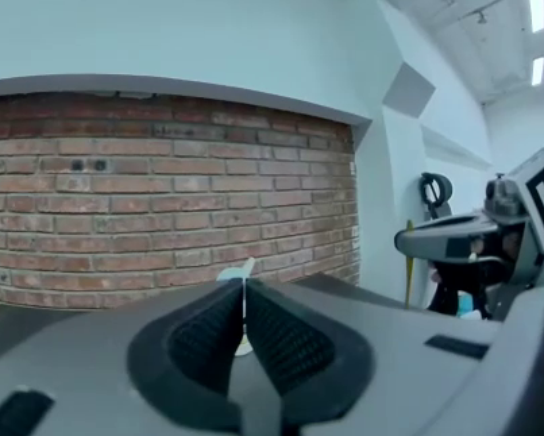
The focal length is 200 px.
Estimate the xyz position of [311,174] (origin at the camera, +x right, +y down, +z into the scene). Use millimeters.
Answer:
(164, -176, 827)

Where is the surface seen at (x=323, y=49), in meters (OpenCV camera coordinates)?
(0.241, -0.697, 0.673)

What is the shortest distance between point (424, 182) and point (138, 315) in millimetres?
1175

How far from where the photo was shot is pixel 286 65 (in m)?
0.587

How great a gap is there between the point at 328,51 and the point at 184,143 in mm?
726

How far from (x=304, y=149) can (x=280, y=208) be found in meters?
0.272

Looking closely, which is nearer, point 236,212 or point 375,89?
point 236,212

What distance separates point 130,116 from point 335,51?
0.883 metres

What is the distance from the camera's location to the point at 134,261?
1.716 ft

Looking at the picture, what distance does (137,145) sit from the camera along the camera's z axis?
49.8 cm

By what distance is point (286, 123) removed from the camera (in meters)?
0.756

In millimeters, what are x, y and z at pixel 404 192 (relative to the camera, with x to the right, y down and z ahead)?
(605, -97, 859)

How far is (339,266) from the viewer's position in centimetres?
93.7

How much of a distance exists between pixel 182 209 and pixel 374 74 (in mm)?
988

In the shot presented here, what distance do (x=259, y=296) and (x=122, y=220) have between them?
22.77 inches

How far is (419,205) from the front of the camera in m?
0.924

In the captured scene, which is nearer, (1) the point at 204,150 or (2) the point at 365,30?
(1) the point at 204,150

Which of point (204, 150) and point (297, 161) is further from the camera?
point (297, 161)

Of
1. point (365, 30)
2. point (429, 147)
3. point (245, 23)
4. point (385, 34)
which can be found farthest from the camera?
point (429, 147)

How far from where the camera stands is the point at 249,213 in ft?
2.296

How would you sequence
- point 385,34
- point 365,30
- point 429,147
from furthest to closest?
point 429,147
point 365,30
point 385,34

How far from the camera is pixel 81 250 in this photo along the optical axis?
0.443 metres

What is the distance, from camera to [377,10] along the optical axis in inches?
23.80
